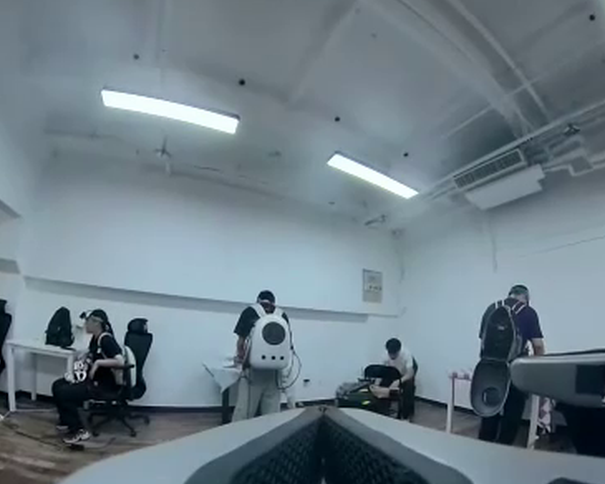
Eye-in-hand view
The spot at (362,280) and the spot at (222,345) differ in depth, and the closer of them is the spot at (222,345).
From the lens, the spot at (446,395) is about 3.19 m away.
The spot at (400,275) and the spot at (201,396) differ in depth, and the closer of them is the spot at (201,396).
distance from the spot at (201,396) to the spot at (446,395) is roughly 3.78 m
